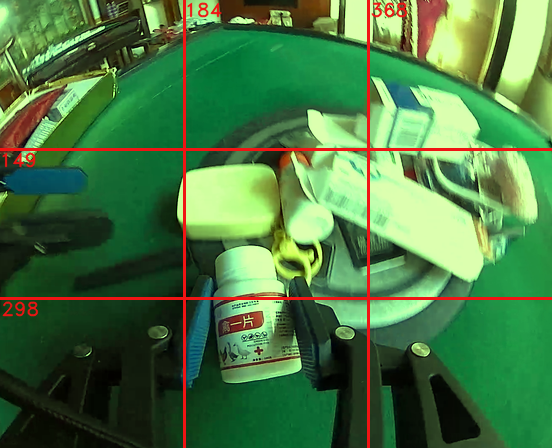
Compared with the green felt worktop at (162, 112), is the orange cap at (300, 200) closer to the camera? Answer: Yes.
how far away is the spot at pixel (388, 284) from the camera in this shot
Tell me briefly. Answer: About 14.5 cm from the camera.
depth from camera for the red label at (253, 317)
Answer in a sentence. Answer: It's about 8.9 cm away.
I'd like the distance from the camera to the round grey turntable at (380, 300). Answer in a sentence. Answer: I'd say 14.0 cm.
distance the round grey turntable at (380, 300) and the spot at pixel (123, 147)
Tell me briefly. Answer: Just about 26.1 cm.
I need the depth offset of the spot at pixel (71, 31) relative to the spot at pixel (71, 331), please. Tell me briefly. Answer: Estimated 134.4 cm.
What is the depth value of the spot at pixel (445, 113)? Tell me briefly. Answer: Approximately 13.3 cm.
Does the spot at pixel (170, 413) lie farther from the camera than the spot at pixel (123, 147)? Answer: No.
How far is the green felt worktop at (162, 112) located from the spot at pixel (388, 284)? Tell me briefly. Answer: Just about 28.2 cm.
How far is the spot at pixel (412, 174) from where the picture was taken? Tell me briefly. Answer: Somewhere near 19.6 cm.
